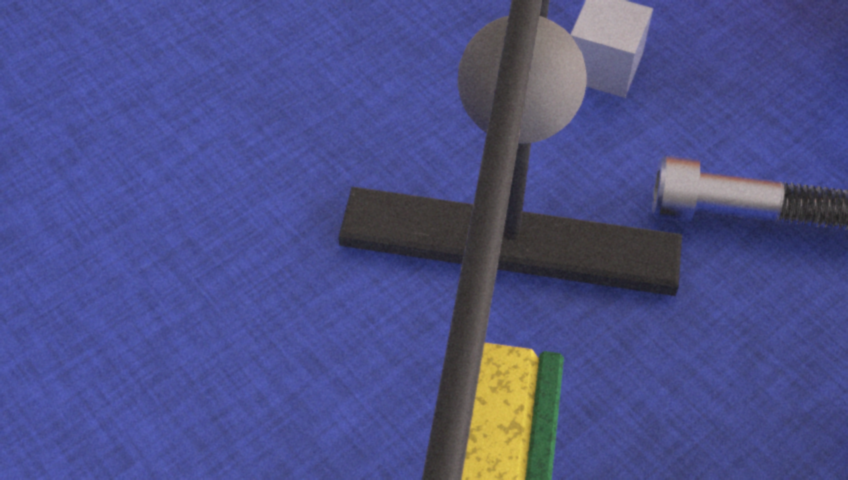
> Is it more than 1 m from the camera to the point at (512,186)? (Y/N)
N
> Where along the depth axis is the block at (611,42), counting from the camera, in meters? Round it.
0.61 m
> For this image, is the camera closer to the ball at (545,84) or not, when compared with the point at (564,427)? (Y/N)
Y
> From where this photo was taken, how far away is the point at (847,204), in meters? Round it.
0.56 m
> Let me check the distance from the block at (611,42) to the point at (512,186). Report lengths in meters. Round it.
0.12 m
> need distance the ball at (545,84) to the point at (677,287)
Report lengths in meters. Round it.
0.23 m
> Say the depth of the point at (677,287). Report lengths in meters. Round it.
0.55 m
